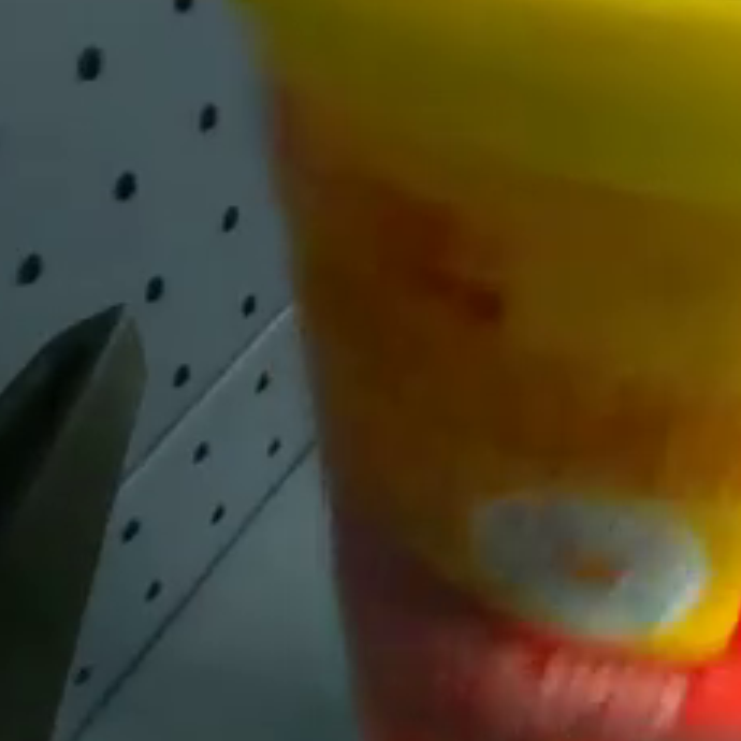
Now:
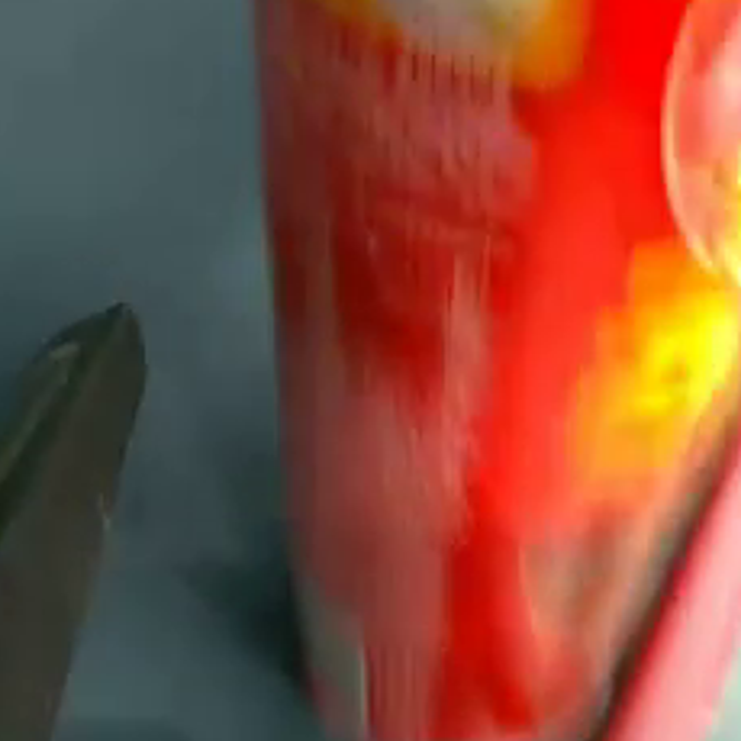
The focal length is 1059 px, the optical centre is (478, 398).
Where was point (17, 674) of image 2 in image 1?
on the gripper
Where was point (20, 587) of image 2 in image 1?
on the gripper
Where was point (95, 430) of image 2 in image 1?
on the gripper
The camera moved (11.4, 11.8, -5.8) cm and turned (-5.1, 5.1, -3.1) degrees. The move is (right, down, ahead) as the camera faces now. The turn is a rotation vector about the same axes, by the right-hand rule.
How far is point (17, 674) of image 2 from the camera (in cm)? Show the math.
In image 1: it moves with the camera, so can't triangulate
Depth ≈ 9.1 cm
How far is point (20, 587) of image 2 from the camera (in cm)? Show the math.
In image 1: it moves with the camera, so can't triangulate
Depth ≈ 9.2 cm
